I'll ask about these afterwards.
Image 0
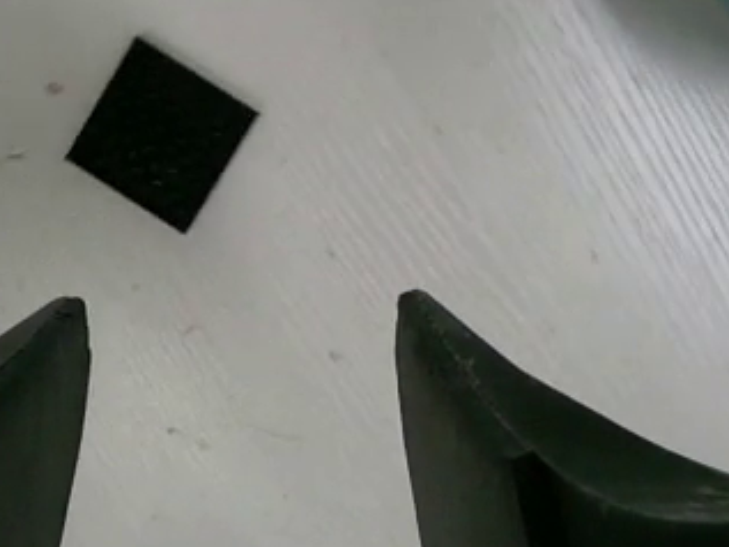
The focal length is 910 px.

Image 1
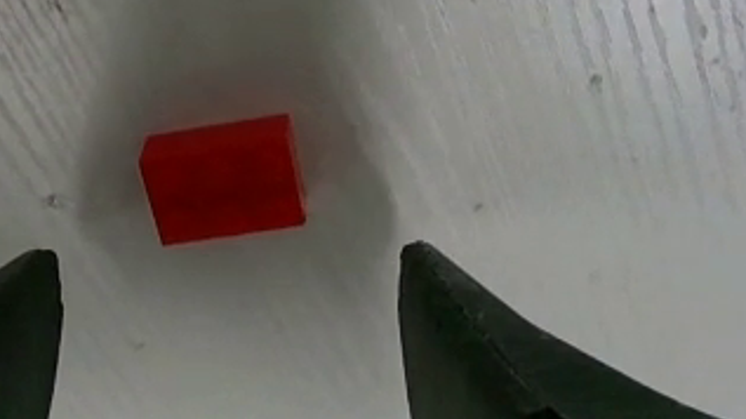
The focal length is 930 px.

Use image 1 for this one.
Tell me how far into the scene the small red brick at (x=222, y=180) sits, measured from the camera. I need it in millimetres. 147 mm
